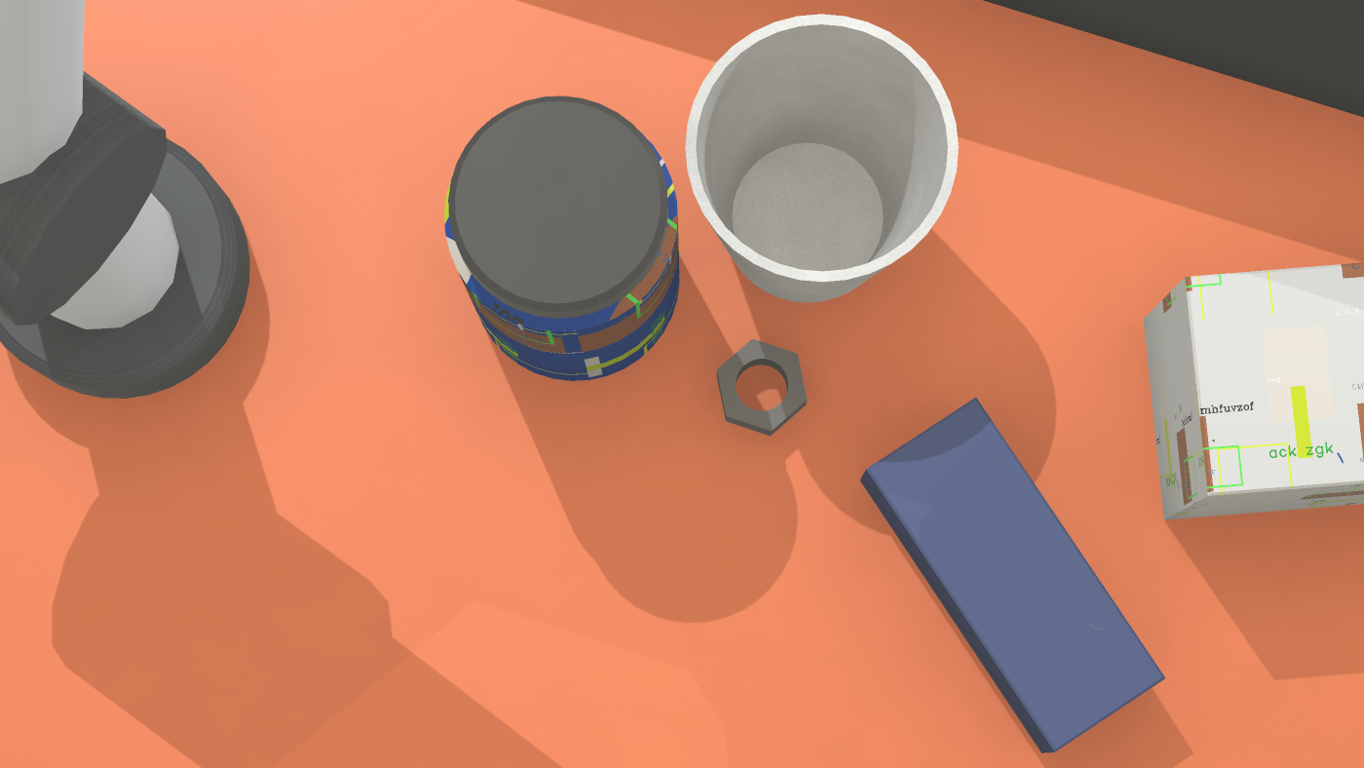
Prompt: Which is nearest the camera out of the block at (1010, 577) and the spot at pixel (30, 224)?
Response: the spot at pixel (30, 224)

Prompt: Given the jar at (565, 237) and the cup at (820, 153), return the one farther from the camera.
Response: the cup

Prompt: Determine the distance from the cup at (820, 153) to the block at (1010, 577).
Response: 150 millimeters

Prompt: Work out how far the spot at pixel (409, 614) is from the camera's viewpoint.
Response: 907 millimeters

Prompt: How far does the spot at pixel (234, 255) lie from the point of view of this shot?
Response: 891 millimeters

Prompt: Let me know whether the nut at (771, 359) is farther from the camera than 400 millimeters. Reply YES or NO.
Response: YES

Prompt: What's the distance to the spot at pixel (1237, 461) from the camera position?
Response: 832 millimeters

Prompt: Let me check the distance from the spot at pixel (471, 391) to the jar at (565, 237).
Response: 135 millimeters

